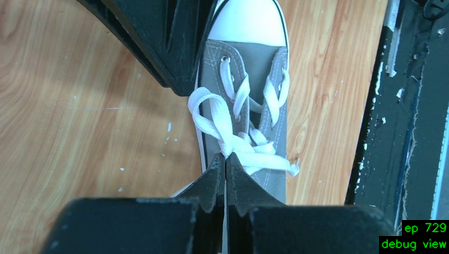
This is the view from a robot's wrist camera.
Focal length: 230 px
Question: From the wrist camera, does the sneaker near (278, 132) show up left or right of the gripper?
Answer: Right.

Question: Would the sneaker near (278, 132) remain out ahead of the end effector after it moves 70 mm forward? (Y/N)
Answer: N.

